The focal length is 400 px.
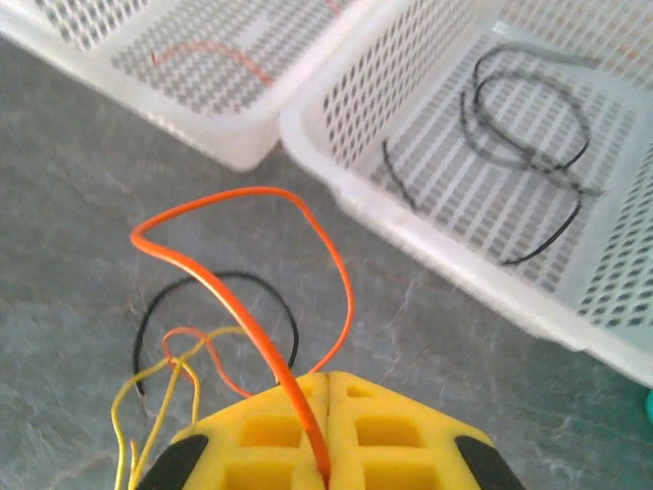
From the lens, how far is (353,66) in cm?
26.0

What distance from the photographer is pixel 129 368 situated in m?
0.268

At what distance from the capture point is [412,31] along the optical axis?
0.306 m

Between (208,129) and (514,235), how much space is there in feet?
0.798

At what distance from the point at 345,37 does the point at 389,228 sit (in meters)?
0.131

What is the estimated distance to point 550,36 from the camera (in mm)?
394

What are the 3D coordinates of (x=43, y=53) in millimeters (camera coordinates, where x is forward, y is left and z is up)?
(238, 173, 113)

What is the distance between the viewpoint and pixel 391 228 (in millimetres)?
204

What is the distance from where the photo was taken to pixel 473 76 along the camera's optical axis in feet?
1.243

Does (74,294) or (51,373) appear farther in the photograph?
(74,294)

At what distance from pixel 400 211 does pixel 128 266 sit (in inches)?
8.26

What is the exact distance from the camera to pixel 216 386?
267 millimetres

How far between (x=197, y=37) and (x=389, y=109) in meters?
0.201

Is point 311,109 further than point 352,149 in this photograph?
No

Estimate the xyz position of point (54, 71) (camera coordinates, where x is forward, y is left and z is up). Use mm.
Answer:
(362, 253, 156)

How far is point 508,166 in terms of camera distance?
34.3 cm

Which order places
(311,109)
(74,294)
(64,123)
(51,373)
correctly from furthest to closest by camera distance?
(64,123), (74,294), (51,373), (311,109)
